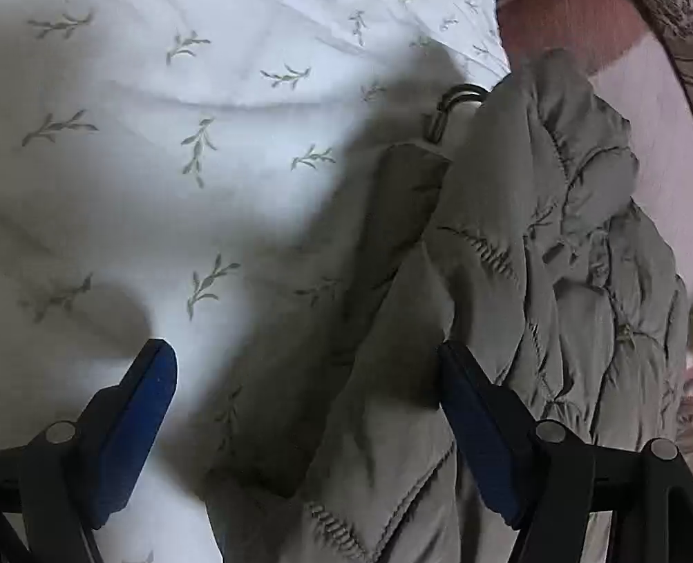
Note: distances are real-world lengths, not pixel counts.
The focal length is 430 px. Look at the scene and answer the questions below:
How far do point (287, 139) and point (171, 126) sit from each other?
5.2 centimetres

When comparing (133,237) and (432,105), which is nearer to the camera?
(133,237)

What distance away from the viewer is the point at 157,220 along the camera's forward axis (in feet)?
0.44

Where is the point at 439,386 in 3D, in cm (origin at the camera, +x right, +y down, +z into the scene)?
(2.7, 3.0, 11.7)

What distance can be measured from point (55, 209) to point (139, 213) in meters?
0.03

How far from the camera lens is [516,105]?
168 mm

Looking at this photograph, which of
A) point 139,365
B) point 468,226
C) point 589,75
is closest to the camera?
point 139,365

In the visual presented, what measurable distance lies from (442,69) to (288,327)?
0.21 meters

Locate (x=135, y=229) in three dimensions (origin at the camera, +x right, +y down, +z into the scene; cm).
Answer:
(-7.0, -1.6, 12.9)

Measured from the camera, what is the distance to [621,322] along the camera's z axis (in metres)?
0.20

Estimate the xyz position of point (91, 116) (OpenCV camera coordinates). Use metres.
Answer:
(-0.088, -0.055, 0.119)

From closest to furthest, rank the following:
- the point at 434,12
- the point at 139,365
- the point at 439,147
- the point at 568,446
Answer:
the point at 568,446, the point at 139,365, the point at 439,147, the point at 434,12

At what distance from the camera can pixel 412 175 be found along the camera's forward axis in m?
0.20

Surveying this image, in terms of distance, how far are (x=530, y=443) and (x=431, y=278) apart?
0.07 meters

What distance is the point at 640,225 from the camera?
0.762 feet

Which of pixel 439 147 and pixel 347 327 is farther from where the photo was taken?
pixel 439 147

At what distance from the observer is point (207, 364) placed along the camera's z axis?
0.14 meters

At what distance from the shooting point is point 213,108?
15.1 centimetres

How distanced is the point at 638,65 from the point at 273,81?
1.344 feet

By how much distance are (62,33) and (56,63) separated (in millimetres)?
14

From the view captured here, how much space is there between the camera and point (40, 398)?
4.08 inches

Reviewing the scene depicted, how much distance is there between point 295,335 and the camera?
6.59 inches

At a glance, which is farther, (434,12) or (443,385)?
(434,12)
